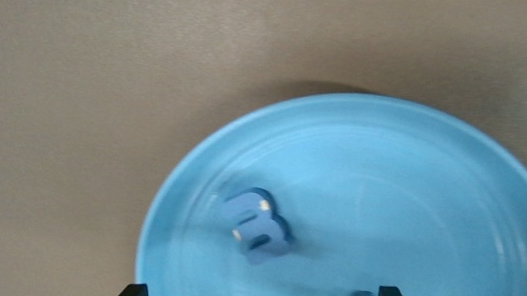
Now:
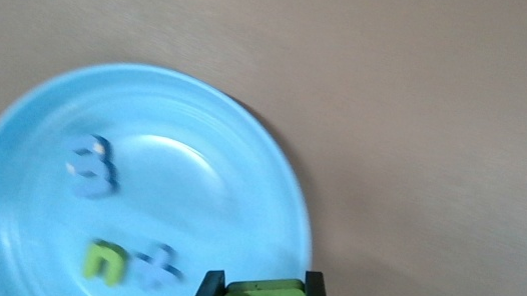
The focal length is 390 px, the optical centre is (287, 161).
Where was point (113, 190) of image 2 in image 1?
[292, 246]
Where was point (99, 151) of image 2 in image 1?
[266, 208]
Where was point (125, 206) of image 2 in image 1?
[308, 259]
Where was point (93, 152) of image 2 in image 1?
[260, 212]
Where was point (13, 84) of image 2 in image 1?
[139, 152]
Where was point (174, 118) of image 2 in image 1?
[348, 145]
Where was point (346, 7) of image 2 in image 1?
out of view
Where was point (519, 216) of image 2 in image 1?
out of view
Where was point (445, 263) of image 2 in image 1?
out of view
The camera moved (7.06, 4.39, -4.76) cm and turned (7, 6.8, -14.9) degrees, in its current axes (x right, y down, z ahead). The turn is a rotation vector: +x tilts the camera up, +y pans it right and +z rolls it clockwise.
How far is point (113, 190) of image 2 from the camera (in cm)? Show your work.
Same point in image 1: (292, 246)
Lens distortion: small
Without the rotation = (292, 246) rotated by (-7, -6.8, 14.9) degrees = (216, 290)
Shift in x = 216 - 113 = 103 px
Pixels from centre = 216 - 287 = -71 px
Depth = (focal length * move right - pixels from centre * move ahead) / shift = (390 * 7.06 - (-71) * (-4.76)) / 103 = (2753.4 - 337.96) / 103 = 2415.44 / 103 = 23.5 cm
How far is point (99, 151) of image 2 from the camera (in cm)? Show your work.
Same point in image 1: (266, 208)
Lens distortion: small
Without the rotation = (266, 208) rotated by (-7, -6.8, 14.9) degrees = (200, 244)
Shift in x = 200 - 99 = 101 px
Pixels from centre = 200 - 287 = -87 px
Depth = (focal length * move right - pixels from centre * move ahead) / shift = (390 * 7.06 - (-87) * (-4.76)) / 101 = (2753.4 - 414.12) / 101 = 2339.28 / 101 = 23.2 cm
